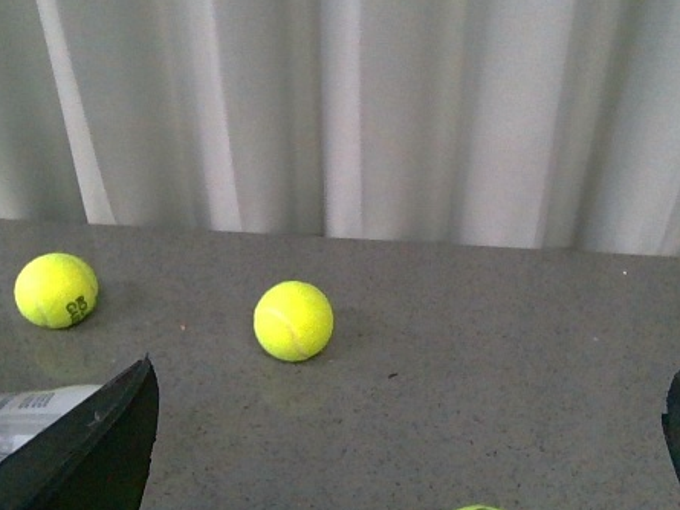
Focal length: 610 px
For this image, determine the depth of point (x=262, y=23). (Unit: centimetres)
61.7 centimetres
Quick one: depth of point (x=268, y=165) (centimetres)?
70.6 centimetres
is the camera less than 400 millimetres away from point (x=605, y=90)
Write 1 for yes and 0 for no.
0
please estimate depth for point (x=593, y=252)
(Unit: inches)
27.8 inches
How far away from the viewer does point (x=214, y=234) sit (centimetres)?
74.3 centimetres
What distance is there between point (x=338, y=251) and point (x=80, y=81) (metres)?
0.332 metres
